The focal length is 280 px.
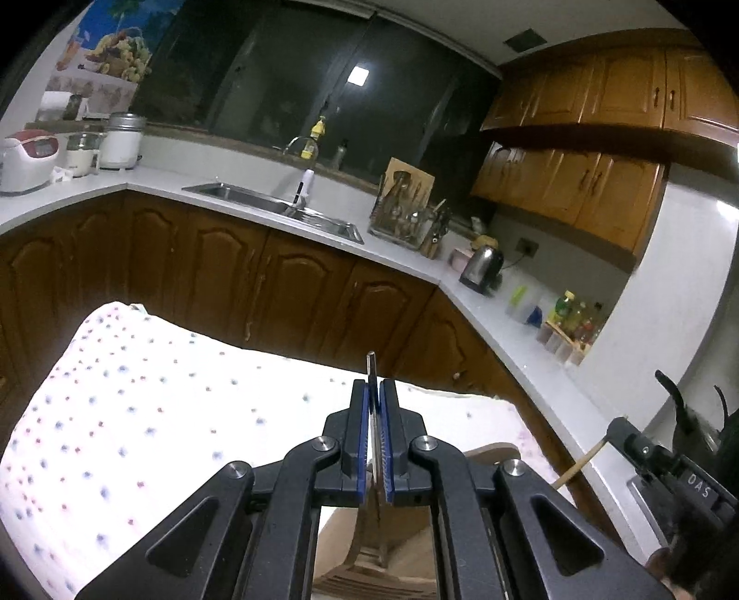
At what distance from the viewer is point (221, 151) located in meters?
1.253

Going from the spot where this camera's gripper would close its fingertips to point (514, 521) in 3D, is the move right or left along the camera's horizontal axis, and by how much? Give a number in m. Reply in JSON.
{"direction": "right", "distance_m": 0.034}

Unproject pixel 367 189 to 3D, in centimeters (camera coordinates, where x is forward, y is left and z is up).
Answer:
(138.9, 0.6, 59.3)

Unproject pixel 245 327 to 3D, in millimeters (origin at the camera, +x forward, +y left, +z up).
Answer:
(1051, 467, -75)

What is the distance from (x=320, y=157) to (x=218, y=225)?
76.9 centimetres

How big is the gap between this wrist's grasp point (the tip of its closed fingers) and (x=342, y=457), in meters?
0.057

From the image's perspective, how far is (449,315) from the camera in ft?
3.388

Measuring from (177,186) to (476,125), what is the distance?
1.666 metres

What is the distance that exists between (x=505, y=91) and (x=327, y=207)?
134.9 centimetres

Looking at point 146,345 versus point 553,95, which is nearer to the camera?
point 146,345

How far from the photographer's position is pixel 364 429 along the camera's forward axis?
0.088 metres

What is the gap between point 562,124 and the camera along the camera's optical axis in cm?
88.3

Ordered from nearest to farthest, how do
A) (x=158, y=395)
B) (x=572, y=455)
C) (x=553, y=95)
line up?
(x=158, y=395)
(x=572, y=455)
(x=553, y=95)

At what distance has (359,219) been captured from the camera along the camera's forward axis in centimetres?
142.6

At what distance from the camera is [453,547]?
4.2 cm

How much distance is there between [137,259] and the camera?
0.892m

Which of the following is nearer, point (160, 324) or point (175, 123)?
point (160, 324)

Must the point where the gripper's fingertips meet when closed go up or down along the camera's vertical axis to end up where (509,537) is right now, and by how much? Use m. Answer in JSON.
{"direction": "down", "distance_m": 0.019}

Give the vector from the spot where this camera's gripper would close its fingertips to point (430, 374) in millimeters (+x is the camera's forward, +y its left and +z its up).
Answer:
(909, -227, -208)

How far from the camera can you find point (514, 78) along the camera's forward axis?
121.9cm

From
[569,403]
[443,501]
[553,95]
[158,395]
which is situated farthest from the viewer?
[553,95]

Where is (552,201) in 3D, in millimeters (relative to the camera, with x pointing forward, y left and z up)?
(1065, -824, 476)

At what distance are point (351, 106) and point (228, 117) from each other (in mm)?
697

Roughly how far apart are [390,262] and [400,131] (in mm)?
902

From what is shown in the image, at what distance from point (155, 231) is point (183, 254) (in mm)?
157

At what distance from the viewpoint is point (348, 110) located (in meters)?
1.320
